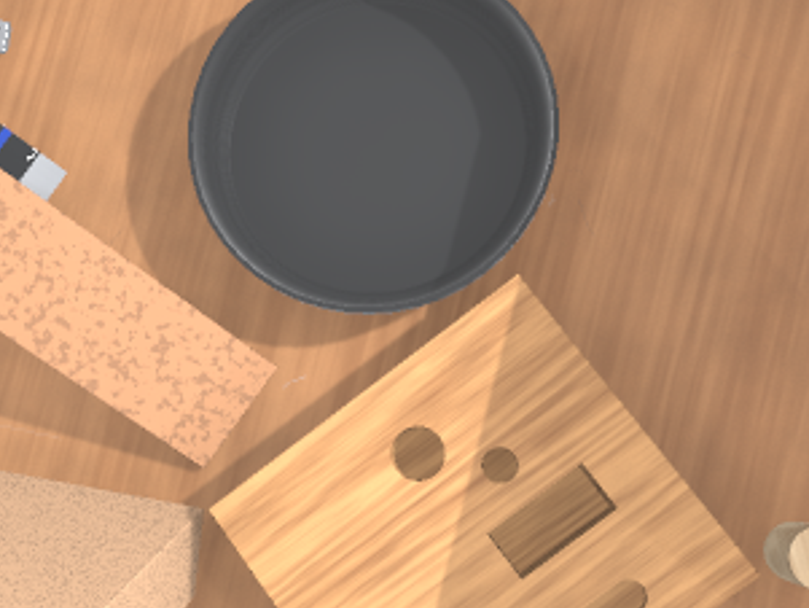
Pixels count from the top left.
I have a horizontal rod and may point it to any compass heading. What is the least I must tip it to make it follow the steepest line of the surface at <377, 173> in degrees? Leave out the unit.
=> 0
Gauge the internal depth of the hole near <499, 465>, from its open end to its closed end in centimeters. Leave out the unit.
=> 1.7
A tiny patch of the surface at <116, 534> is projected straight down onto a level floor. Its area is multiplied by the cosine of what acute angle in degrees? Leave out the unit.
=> 74
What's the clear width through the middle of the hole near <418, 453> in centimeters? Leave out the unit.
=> 2.0
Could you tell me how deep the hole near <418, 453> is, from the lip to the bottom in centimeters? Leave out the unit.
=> 1.7
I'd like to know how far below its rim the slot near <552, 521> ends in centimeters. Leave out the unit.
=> 2.7
